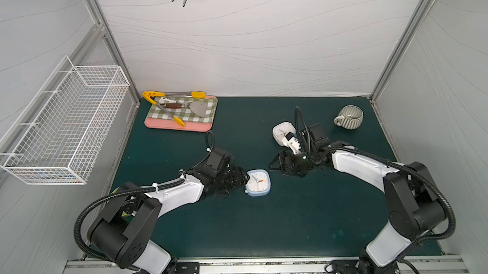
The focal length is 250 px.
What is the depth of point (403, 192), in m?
0.480
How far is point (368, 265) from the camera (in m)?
0.661
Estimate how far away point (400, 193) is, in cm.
47.8
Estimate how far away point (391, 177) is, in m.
0.496
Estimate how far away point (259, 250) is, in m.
0.796
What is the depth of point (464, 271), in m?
0.780
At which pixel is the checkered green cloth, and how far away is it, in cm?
(211, 115), 114.8 cm
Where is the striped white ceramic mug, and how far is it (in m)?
(351, 116), 1.149 m
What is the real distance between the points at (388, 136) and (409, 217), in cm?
78.2
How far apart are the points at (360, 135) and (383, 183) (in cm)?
64.8
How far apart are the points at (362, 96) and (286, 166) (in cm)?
69.7
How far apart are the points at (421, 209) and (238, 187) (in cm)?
49.5
